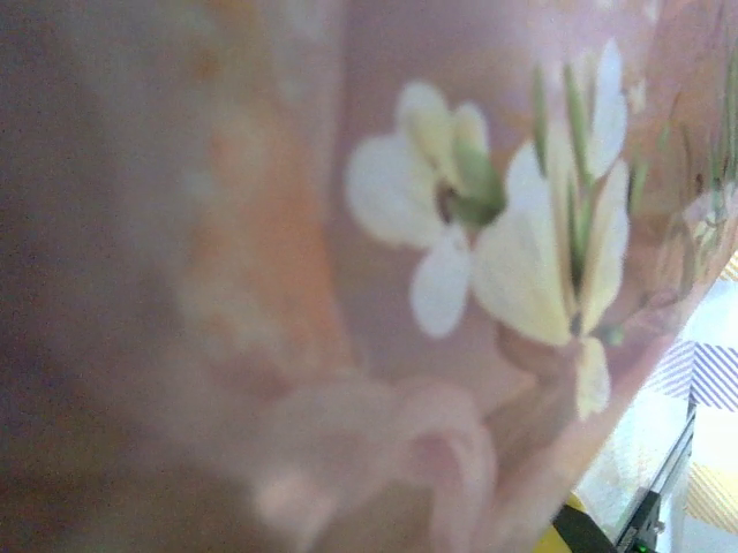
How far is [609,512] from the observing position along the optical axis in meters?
0.371

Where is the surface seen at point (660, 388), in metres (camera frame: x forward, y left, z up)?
(0.450, -0.299, -0.111)

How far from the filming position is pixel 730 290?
0.572 metres

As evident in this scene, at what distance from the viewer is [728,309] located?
0.576 m

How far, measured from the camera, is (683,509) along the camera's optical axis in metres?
0.631

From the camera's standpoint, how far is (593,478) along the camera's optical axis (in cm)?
32.7

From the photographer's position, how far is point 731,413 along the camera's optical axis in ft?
1.941

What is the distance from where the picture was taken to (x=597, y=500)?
34.2cm

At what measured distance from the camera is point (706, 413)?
61.1cm

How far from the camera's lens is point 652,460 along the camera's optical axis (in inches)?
18.32
